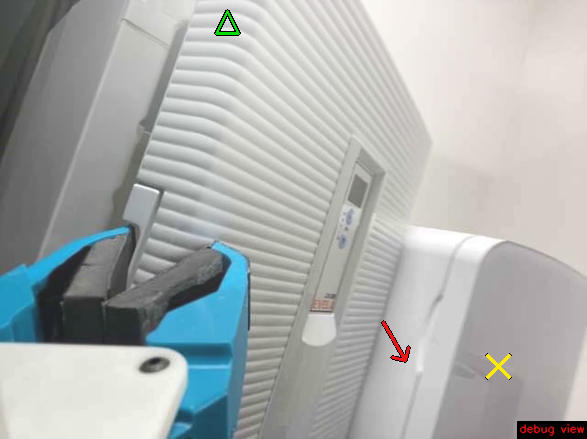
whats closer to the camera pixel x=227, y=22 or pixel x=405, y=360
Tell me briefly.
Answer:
Pixel x=227, y=22, by the look of it.
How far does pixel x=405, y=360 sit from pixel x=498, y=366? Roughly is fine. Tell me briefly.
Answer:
roughly 8 cm
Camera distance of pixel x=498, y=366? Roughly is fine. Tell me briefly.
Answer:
37 cm or so.
